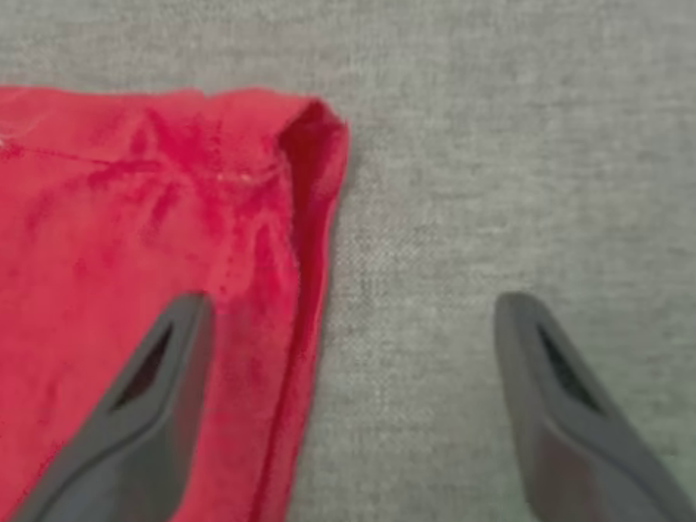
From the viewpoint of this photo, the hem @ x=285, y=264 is 12.4cm away.
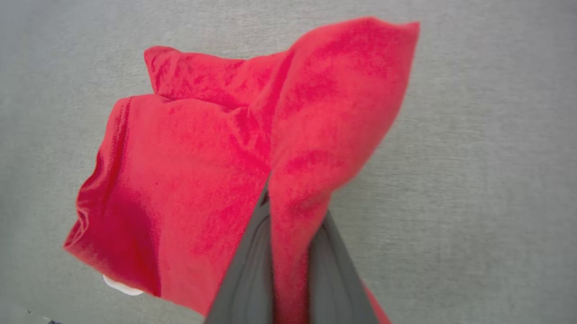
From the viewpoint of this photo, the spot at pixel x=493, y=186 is 14.5cm away.
